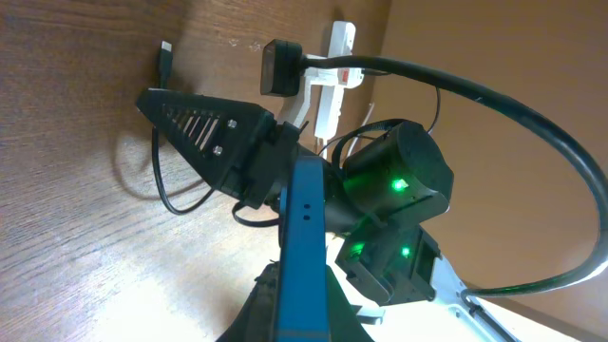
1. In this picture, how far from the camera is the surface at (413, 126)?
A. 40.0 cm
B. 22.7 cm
B
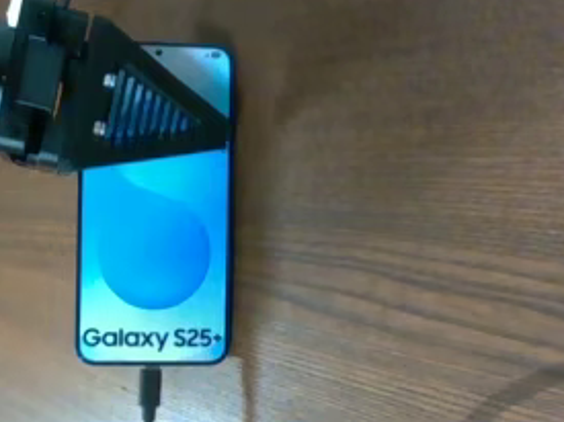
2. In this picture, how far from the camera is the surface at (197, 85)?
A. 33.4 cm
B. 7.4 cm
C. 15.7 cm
A
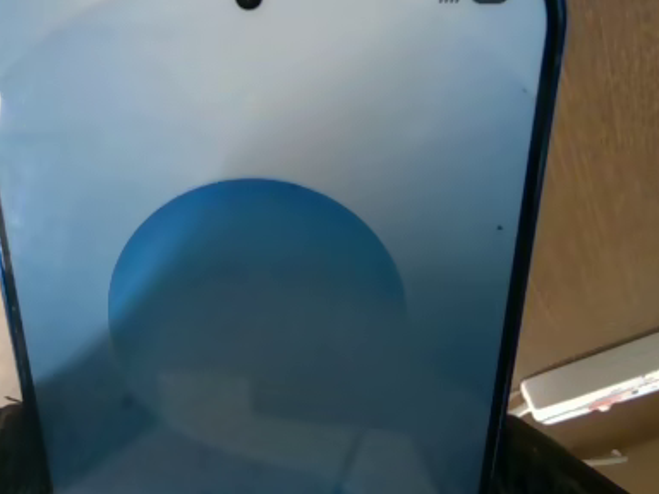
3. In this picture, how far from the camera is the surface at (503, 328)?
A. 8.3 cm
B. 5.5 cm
A
